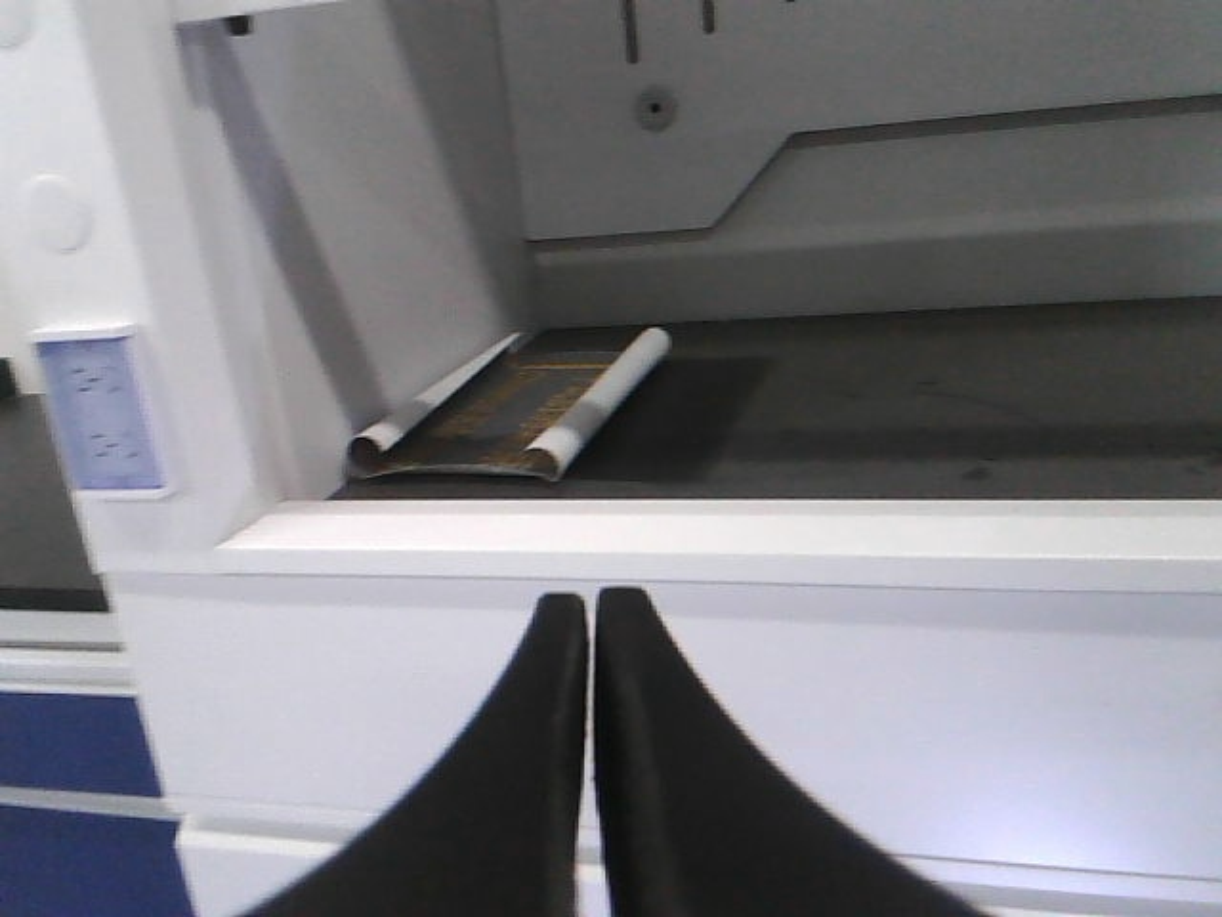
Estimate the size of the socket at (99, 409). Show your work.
True span ≈ 10.6 cm
Edge pixels: (82, 332), (117, 489)
Span in the image = √((117 - 82)² + (489 - 332)²) = 161 px
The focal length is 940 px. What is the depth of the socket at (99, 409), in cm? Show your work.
Distance from the camera = focal length × true span / span in the image = 940 × 10.6 / 161 = 61.9 cm
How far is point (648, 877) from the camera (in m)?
0.062
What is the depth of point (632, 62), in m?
1.203
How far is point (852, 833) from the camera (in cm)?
6.8
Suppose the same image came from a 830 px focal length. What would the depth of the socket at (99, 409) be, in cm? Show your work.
Distance from the camera = focal length × true span / span in the image = 830 × 10.6 / 161 = 54.6 cm
